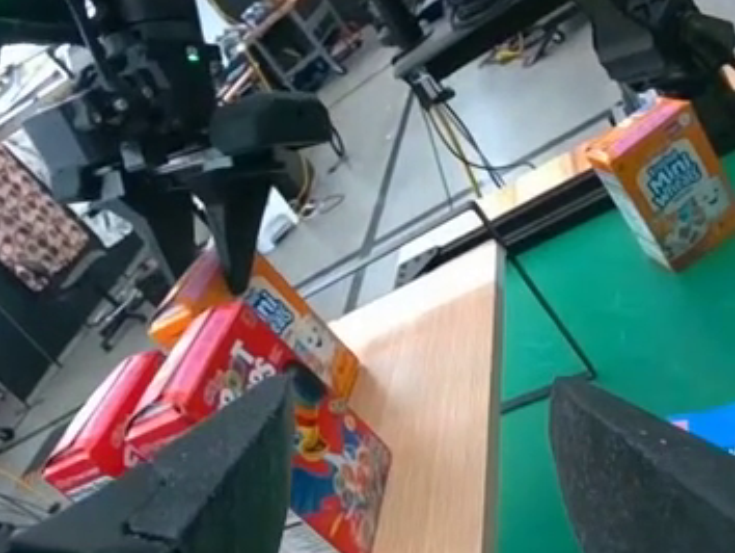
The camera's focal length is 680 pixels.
Question: Measured only along the gripper's pointing direction, how far away from the fingertips is the blue carton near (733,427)? [centimeters] Number only.
Answer: 14.0

Question: How much should the hand move up or down, in its own frame, to line up with the blue carton? [centimeters]
Answer: down 9.1

Question: How deep is the red cereal box near (92,458) relative to the fingertips, in the gripper's pointing direction? [centimeters] Number only.
Answer: 16.2

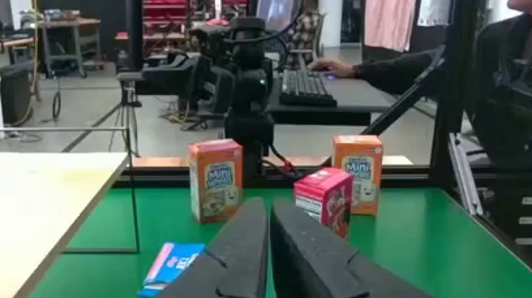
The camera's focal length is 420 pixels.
Question: Measured only along the gripper's pointing direction, how far away from the fingertips is the red cereal box near (325,188)? [centimeters] Number only.
Answer: 34.9

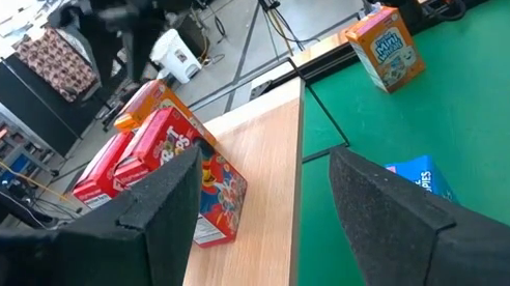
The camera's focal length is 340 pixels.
Question: Measured only along the gripper's pointing direction, how far away from the fingertips is the red cereal box near (98,188)? [centimeters] Number only.
Answer: 16.2

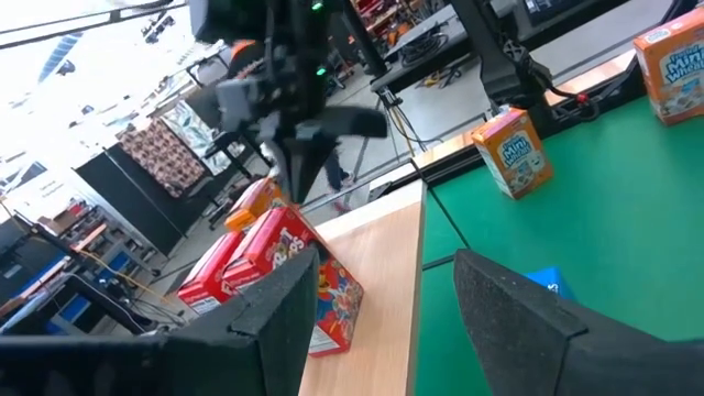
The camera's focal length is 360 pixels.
Question: Measured only along the gripper's pointing direction, how far away from the fingertips is the red cereal box near (341,292)? [centimeters] Number only.
Answer: 18.9

